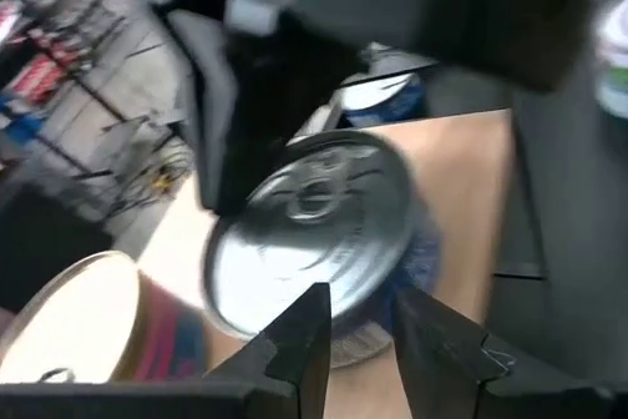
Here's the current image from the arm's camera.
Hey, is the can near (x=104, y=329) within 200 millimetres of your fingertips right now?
Yep
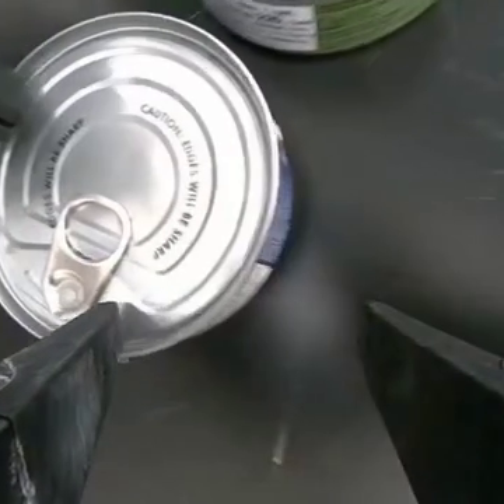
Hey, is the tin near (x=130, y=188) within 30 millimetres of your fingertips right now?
Nope
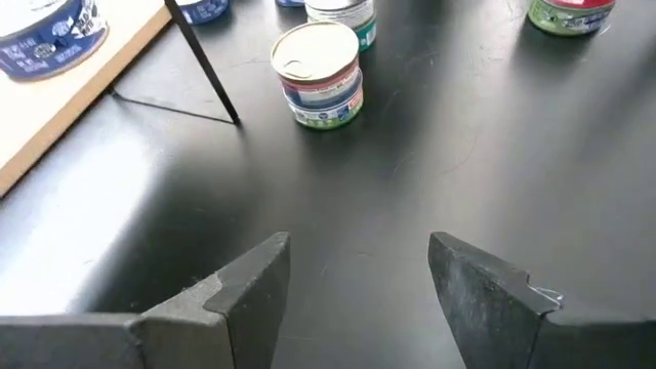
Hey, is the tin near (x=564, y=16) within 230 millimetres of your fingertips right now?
Nope
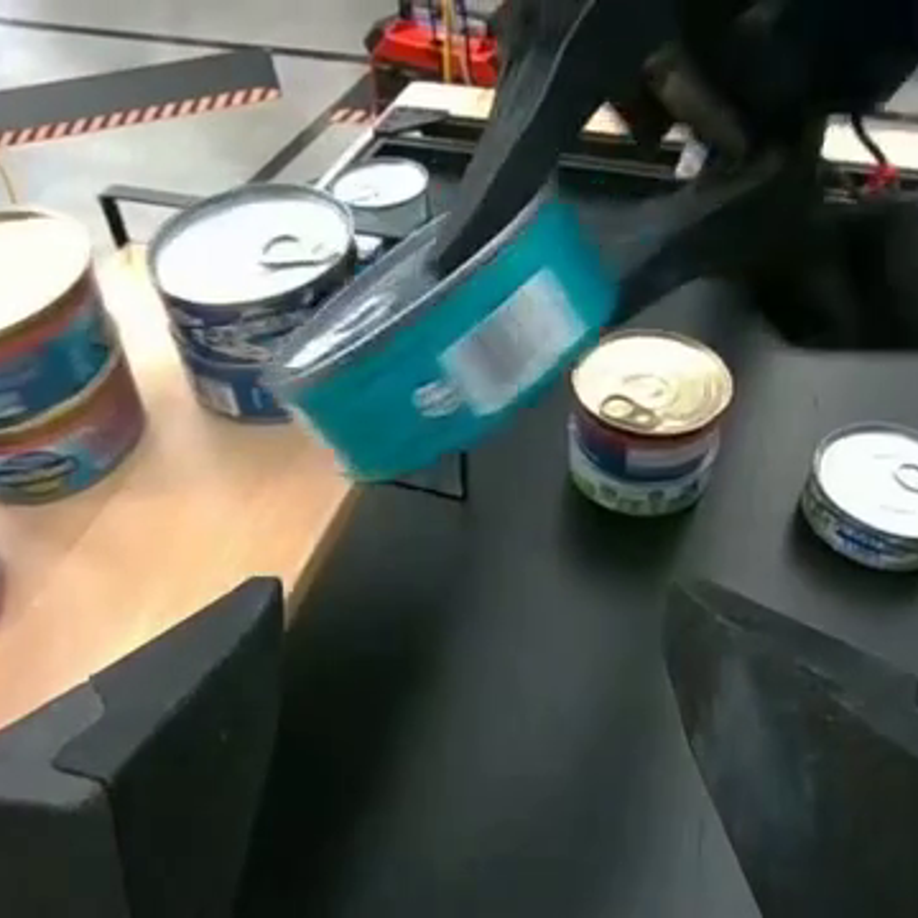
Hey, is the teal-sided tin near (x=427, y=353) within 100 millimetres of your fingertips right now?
Yep
